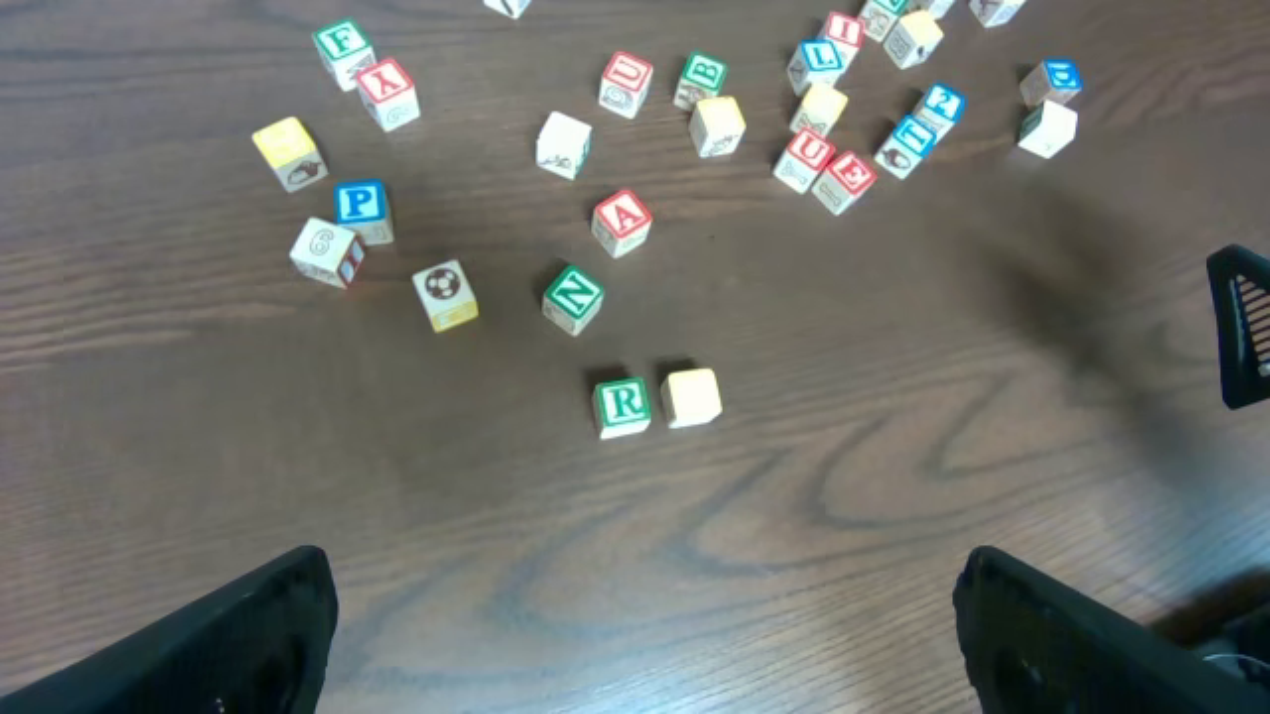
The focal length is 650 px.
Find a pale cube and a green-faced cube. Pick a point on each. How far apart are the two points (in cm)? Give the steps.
Pale cube: pixel (566, 135), depth ≈ 44.9 cm
Green-faced cube: pixel (576, 294), depth ≈ 41.5 cm
Gap in the image plane ≈ 11.4 cm
Depth gap = 44.9 - 41.5 = 3.4 cm
Total distance = √(gap in the image plane² + depth gap²) = √(11.4² + 3.4²) = 11.9 cm
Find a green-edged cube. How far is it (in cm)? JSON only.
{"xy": [703, 78], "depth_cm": 48.5}
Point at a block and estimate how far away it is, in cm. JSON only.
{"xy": [284, 141], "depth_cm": 41.5}
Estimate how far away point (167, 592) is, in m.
0.352
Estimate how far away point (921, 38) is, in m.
0.536
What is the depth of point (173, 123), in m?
0.438
